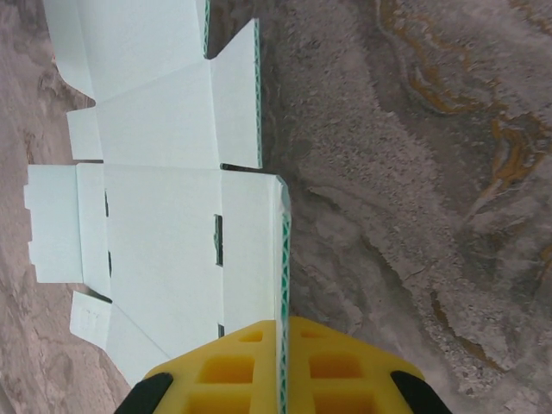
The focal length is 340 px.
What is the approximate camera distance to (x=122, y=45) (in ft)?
0.57

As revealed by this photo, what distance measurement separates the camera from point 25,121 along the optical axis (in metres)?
0.35

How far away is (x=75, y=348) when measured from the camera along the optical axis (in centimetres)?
27.1

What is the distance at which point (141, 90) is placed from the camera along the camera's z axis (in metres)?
0.17

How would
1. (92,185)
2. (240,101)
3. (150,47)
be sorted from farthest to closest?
(92,185) > (150,47) > (240,101)

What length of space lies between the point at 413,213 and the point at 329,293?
5.9 centimetres

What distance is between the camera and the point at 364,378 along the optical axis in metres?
0.06

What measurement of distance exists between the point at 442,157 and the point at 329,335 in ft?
0.38

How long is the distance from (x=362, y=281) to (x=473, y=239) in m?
0.05

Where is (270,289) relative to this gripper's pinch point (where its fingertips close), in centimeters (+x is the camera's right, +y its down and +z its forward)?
(-0.3, -0.9, 1.5)

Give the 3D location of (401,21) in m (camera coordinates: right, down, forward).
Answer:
(0.065, -0.097, 0.174)

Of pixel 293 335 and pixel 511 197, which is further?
pixel 511 197

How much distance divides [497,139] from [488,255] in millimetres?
51

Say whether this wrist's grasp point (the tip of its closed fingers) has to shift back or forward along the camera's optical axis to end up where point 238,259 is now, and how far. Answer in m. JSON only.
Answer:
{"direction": "forward", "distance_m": 0.031}

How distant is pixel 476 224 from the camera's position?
14.8 cm

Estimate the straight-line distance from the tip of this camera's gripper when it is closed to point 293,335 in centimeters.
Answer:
1.4

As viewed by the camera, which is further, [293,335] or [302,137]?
[302,137]

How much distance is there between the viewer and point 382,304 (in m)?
0.16

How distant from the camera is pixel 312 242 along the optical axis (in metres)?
0.18

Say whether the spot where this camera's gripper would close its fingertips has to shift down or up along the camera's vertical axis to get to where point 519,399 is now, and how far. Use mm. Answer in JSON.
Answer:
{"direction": "down", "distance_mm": 42}

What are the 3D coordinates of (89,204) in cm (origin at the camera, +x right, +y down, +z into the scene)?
(-14.0, -0.2, 24.9)

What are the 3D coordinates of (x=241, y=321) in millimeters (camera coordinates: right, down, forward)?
(-14, 43, 128)

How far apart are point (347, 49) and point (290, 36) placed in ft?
0.13

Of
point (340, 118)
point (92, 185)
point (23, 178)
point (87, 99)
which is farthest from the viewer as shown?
point (23, 178)

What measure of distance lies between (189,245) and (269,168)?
0.07 meters

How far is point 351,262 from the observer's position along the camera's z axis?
0.17m

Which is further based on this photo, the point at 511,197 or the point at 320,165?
the point at 320,165
